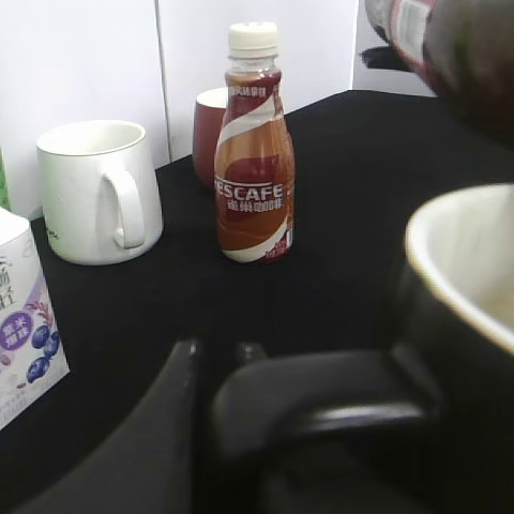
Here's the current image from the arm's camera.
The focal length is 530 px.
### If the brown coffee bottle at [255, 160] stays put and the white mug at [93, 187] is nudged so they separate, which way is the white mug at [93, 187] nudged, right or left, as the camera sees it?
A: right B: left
B

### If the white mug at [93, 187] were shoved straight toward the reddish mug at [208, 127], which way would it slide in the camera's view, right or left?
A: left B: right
B

